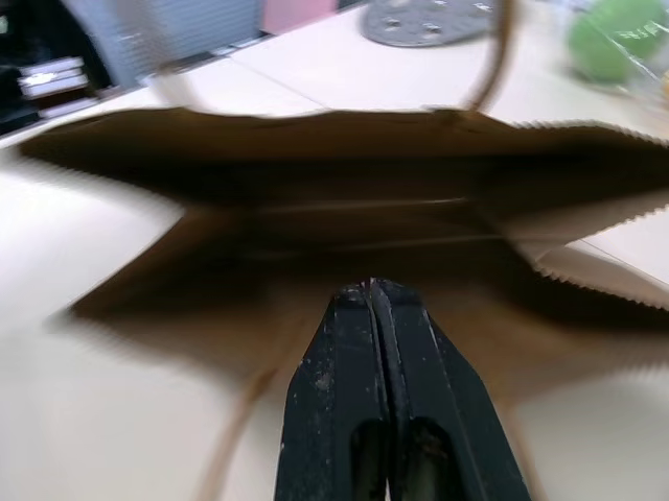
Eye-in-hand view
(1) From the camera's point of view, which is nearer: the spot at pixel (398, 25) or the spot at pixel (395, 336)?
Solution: spot at pixel (395, 336)
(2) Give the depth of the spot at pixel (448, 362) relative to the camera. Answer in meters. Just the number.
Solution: 0.066
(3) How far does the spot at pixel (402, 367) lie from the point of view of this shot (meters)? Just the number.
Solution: 0.064
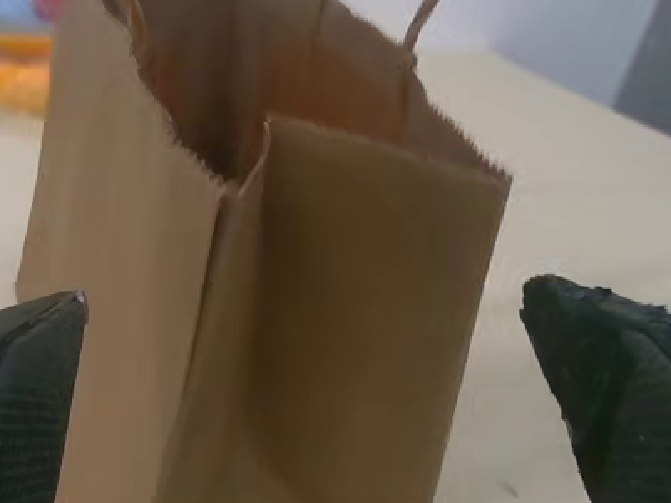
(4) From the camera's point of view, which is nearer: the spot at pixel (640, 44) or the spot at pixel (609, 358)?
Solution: spot at pixel (609, 358)
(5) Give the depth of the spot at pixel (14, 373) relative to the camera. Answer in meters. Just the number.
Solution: 0.069
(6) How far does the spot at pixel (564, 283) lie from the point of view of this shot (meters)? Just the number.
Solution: 0.099
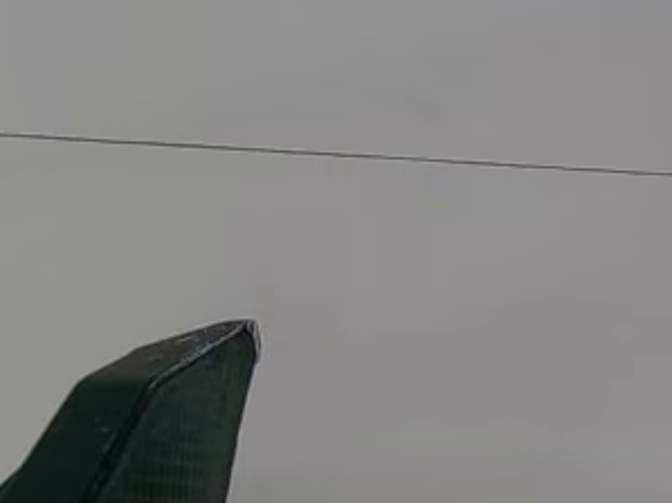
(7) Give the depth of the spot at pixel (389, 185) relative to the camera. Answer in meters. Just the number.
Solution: 0.224
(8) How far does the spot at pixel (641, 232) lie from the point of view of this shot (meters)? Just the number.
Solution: 0.218
